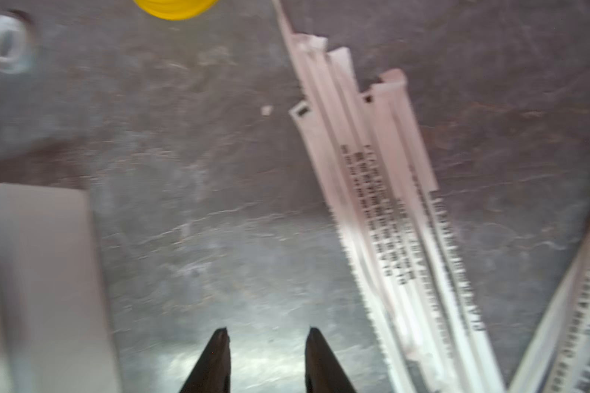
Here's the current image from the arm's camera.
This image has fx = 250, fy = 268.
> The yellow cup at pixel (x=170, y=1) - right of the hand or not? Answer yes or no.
No
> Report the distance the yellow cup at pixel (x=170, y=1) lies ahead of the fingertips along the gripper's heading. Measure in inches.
6.7 inches
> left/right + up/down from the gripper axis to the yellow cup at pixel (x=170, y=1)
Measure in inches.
Left 2.9 inches, up 5.2 inches
